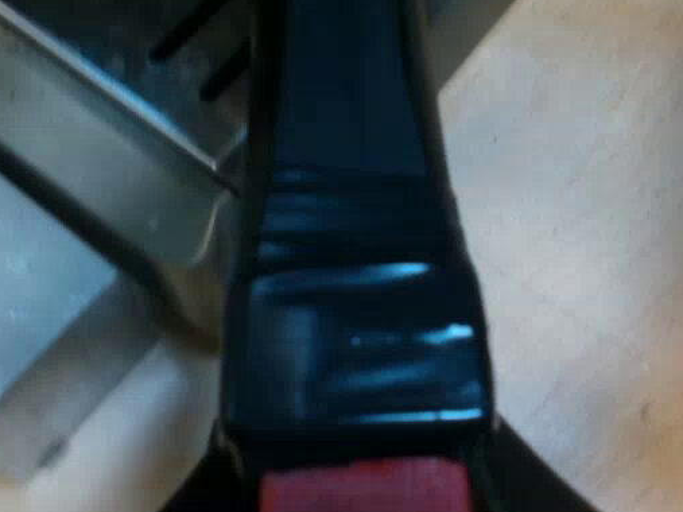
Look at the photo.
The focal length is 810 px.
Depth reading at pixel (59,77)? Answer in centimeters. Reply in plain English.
It's 19.7 cm away.
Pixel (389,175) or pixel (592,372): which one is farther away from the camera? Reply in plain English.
I think pixel (592,372).
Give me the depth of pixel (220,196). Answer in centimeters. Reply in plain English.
That's 18.5 cm.
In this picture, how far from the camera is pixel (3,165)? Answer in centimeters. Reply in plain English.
19.8 cm, roughly.
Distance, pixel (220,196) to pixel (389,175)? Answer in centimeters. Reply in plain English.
They're about 10.8 cm apart.
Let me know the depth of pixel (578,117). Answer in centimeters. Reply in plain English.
I'd estimate 25.7 cm.
